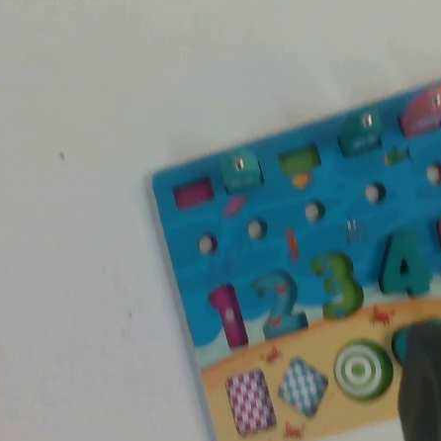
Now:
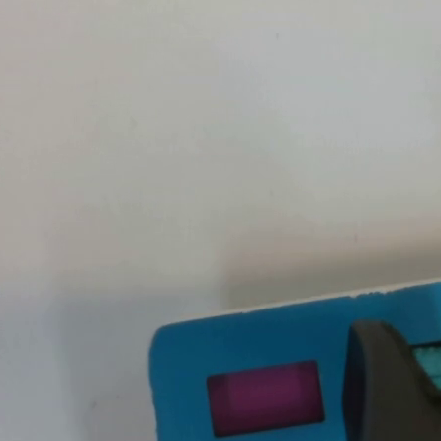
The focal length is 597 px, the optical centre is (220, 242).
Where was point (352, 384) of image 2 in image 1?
on the gripper
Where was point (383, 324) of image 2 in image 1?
on the gripper
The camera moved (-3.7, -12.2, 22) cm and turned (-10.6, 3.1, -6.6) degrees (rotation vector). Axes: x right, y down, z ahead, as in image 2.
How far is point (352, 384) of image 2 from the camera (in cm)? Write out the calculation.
Match in image 1: it moves with the camera, so can't triangulate
Depth by eye: about 11.5 cm
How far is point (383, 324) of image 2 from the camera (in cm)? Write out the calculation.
Match in image 1: it moves with the camera, so can't triangulate
Depth by eye: about 11.2 cm
